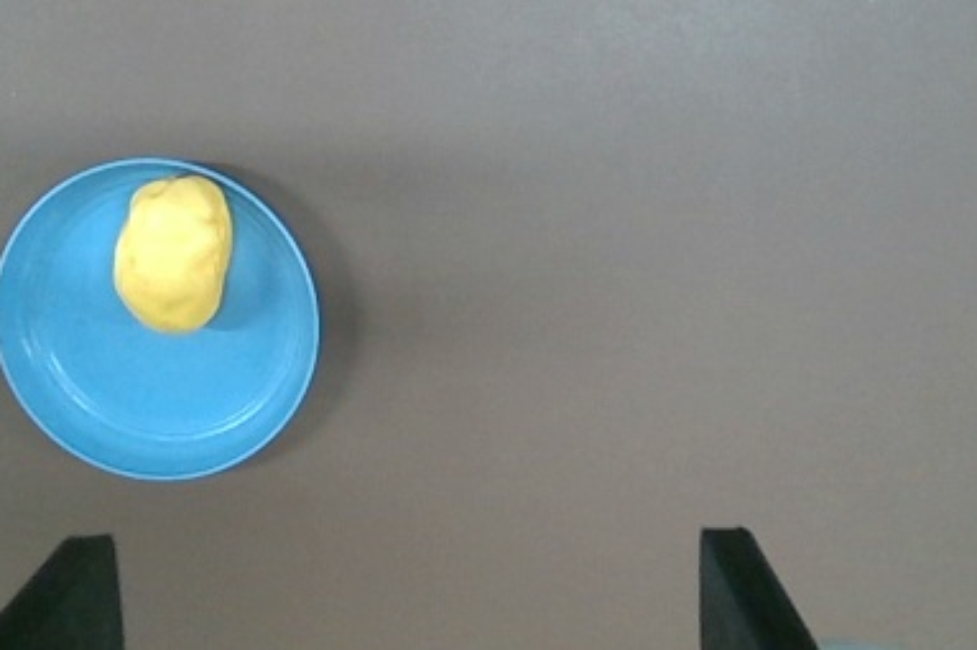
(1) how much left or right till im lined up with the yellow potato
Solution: That's 6.1 inches left.
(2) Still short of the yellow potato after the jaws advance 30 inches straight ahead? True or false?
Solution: false
